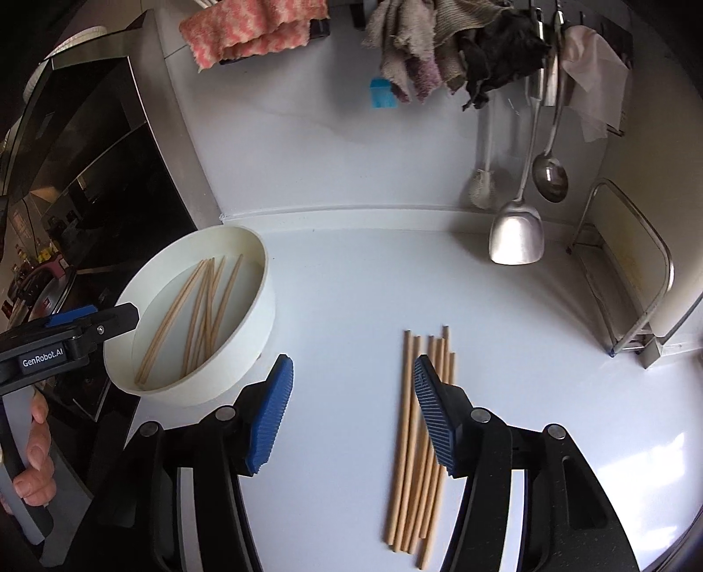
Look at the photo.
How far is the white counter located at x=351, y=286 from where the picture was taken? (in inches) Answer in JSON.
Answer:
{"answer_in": 14.8}
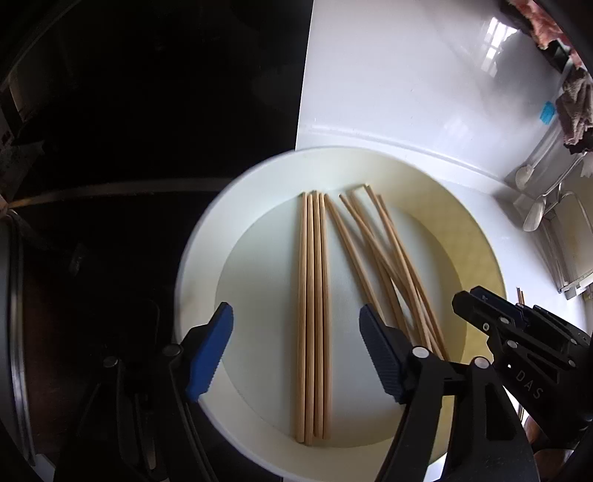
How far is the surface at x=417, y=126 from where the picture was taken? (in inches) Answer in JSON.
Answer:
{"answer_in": 10.5}
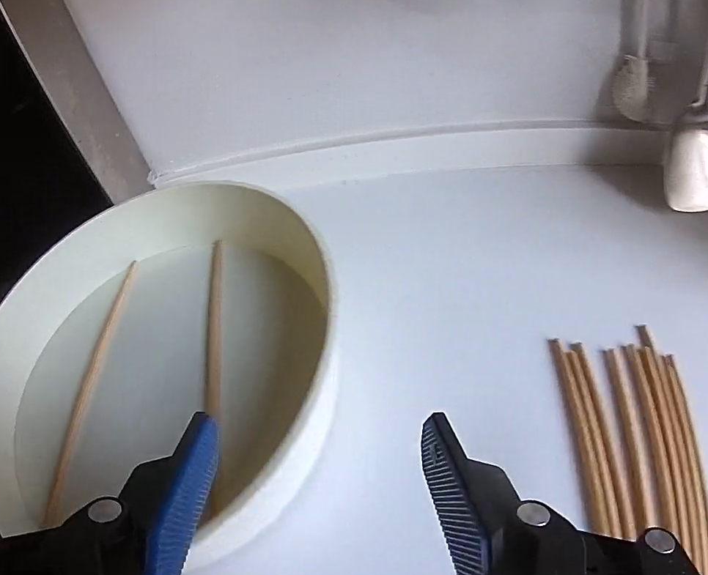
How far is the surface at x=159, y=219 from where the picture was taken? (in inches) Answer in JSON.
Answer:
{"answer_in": 13.4}
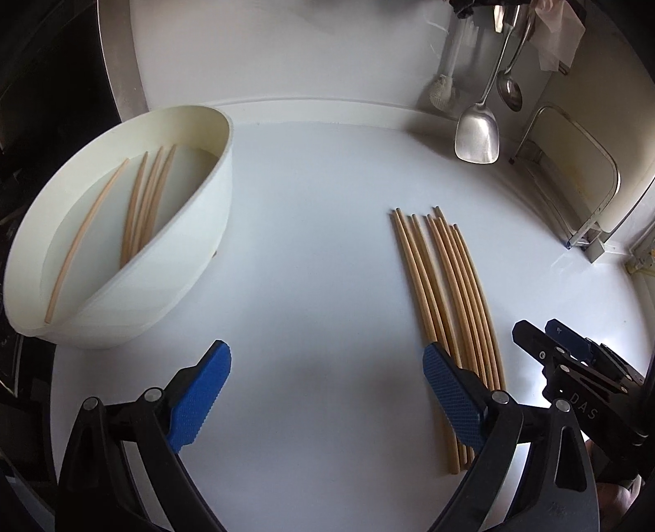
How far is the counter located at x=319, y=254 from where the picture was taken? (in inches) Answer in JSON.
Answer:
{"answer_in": 8.4}
